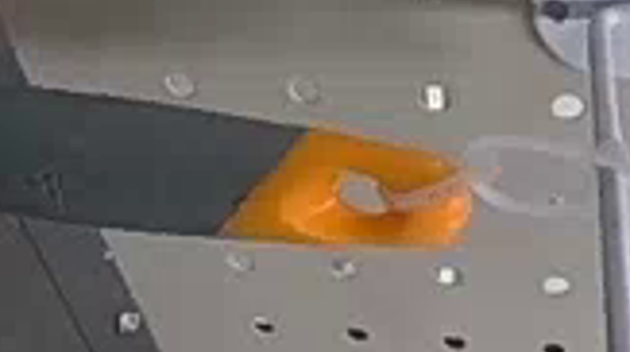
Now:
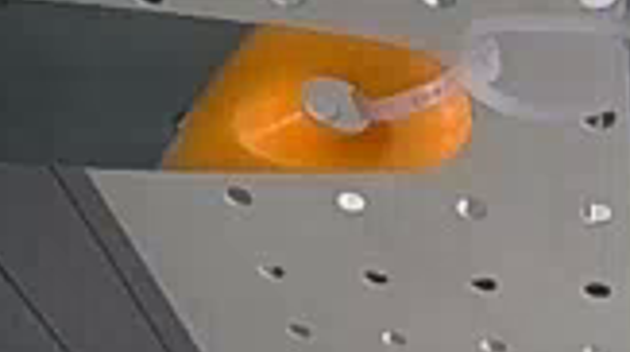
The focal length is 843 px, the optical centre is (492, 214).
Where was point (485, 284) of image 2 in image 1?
[455, 342]
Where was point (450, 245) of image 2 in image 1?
[427, 307]
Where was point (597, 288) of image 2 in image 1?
[554, 349]
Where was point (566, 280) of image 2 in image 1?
[527, 341]
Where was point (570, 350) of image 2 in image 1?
out of view
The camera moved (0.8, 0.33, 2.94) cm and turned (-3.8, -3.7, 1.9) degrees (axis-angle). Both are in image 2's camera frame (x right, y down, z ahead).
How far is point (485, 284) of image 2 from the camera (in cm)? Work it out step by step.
Same point in image 1: (455, 342)
Lens distortion: small
Without the rotation = (455, 342) rotated by (3.8, 3.7, -1.9) degrees = (513, 285)
Disparity in x = 513 - 485 = 28 px
Pixels from centre = 513 - 492 = 21 px
Depth = (focal length * move right - pixels from centre * move ahead) / disparity = (843 * 0.8 - 21 * 2.94) / 28 = (674.4 - 61.74) / 28 = 612.66 / 28 = 21.9 cm
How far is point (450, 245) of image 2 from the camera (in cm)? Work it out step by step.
Same point in image 1: (427, 307)
Lens distortion: small
Without the rotation = (427, 307) rotated by (3.8, 3.7, -1.9) degrees = (484, 252)
Disparity in x = 484 - 450 = 34 px
Pixels from centre = 484 - 492 = -8 px
Depth = (focal length * move right - pixels from centre * move ahead) / disparity = (843 * 0.8 - (-8) * 2.94) / 34 = (674.4 - (-23.52)) / 34 = 697.92 / 34 = 20.5 cm
